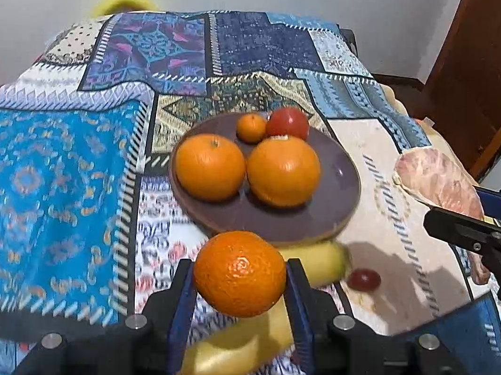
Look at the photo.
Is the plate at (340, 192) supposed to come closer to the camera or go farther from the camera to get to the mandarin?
closer
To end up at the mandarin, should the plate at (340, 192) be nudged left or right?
left
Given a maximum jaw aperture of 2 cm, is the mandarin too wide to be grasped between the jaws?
yes
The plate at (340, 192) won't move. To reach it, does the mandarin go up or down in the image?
up
